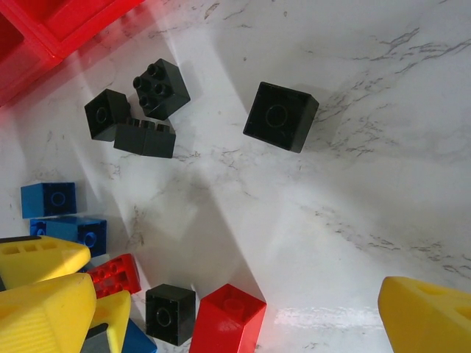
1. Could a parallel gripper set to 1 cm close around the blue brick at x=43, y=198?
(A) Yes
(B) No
B
